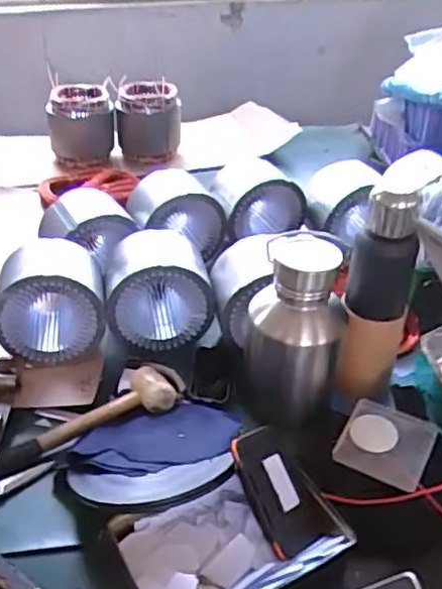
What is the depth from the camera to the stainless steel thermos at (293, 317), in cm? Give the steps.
Opposite edges: (303, 233), (285, 426)
Real size parallel to the image plane ≈ 24.0 cm
Apparent size = √((303 - 285)² + (426 - 233)²) = 194 px
Focal length ≈ 620 px
Distance from the camera = focal length · real size / apparent size = 620 · 24.0 / 194 = 76.7 cm
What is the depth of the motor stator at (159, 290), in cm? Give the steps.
Opposite edges: (159, 229), (159, 351)
Real size parallel to the image plane ≈ 18.3 cm
Apparent size = 351 - 229 = 122 px
Distance from the camera = focal length · real size / apparent size = 620 · 18.3 / 122 = 93.0 cm
